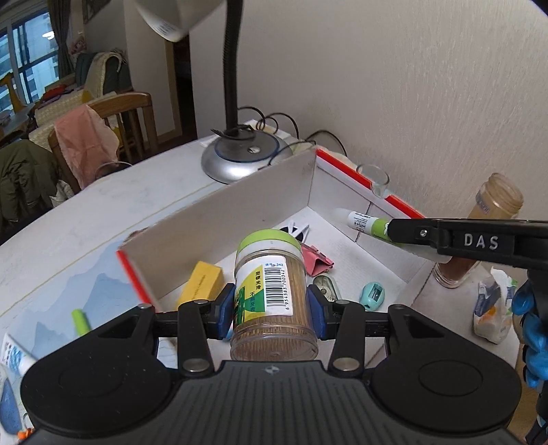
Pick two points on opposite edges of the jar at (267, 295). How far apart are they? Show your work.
True span ≈ 3.6 cm
Opposite edges: (235, 295), (305, 295)
Span in pixels = 305 − 235 = 70 px
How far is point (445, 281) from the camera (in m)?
0.32
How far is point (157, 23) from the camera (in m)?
0.23
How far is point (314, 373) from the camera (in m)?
0.06
